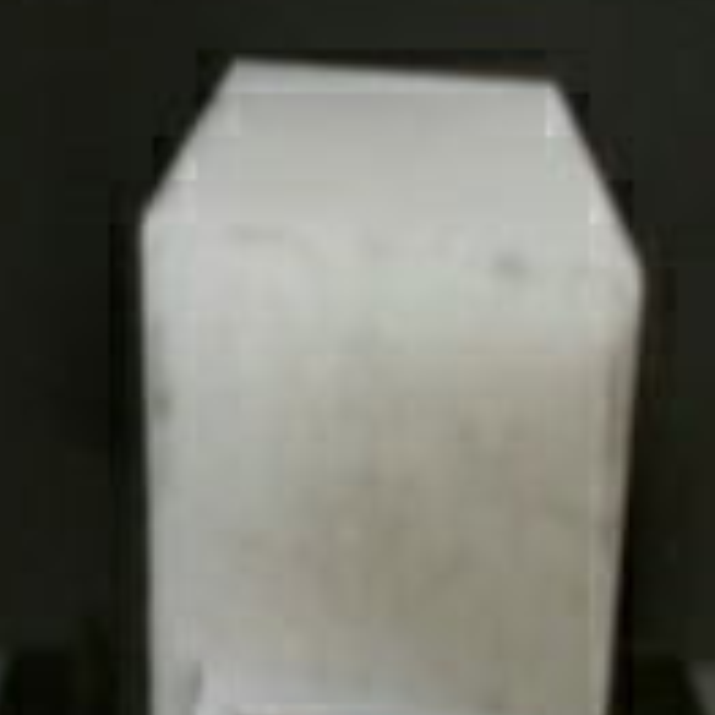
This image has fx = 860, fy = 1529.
camera to the surface at (x=646, y=450) distance pls
Options: 0.088 meters | 0.131 meters
0.088 meters
Camera-wise, the surface at (x=635, y=493) or the surface at (x=504, y=335), which is closer?
Options: the surface at (x=635, y=493) | the surface at (x=504, y=335)
the surface at (x=504, y=335)
Depth difference? the surface at (x=712, y=139) vs. the surface at (x=177, y=635).
Options: 0.021 meters | 0.006 meters | 0.011 meters
0.021 meters
For this image, determine the depth of the surface at (x=90, y=335).
Options: 0.055 meters | 0.088 meters
0.088 meters
Can you estimate how far the surface at (x=712, y=139) is from the surface at (x=90, y=335)?
Options: 0.061 meters | 0.101 meters | 0.022 meters | 0.037 meters
0.061 meters
